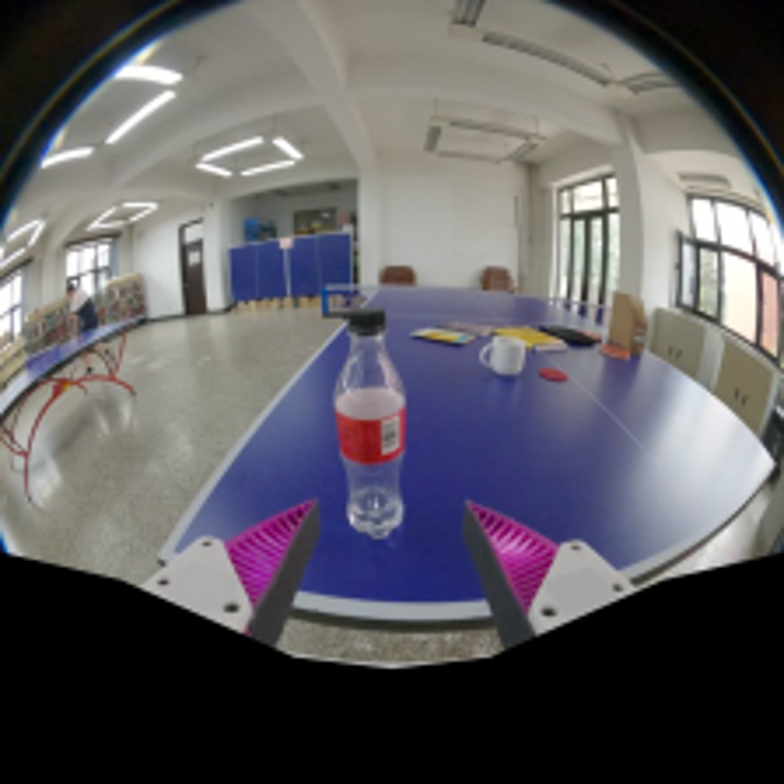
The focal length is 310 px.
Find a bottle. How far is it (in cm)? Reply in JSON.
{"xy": [369, 390], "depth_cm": 24.6}
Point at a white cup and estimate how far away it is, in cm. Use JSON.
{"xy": [509, 355], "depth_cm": 73.3}
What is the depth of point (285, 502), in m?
0.36
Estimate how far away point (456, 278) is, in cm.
643.6
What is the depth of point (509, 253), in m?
6.13
